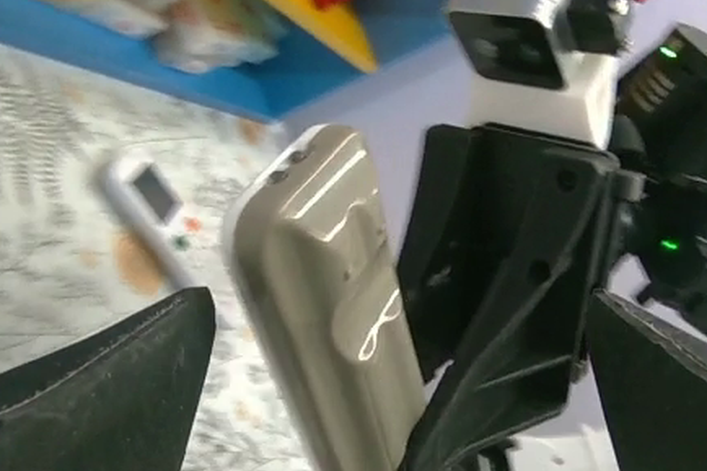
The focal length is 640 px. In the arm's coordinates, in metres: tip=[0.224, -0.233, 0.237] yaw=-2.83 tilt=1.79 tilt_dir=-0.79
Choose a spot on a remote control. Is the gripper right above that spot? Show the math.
Remote control: at (145, 199)
Going straight down, the gripper lands at: (319, 341)
Gap right in the image ≈ -0.022 m
Gap up in the image ≈ 0.261 m
Image right, in the arm's axes = (cos(yaw), sin(yaw)) = (cos(-2.83), sin(-2.83)) = (-0.952, -0.307)
Image up, in the arm's axes = (-sin(yaw), cos(yaw)) = (0.307, -0.952)
Move = gap right × image right + gap up × image up = -0.022 × (-0.952, -0.307) + 0.261 × (0.307, -0.952) = (0.101, -0.242) m
New position = tip + move = (0.224, -0.233) + (0.101, -0.242) = (0.325, -0.475) m
Distance to move = √(0.101² + (-0.242)²) = 0.262 m
Lined up (within 0.02 m)? 0.262 ≥ 0.02, so no
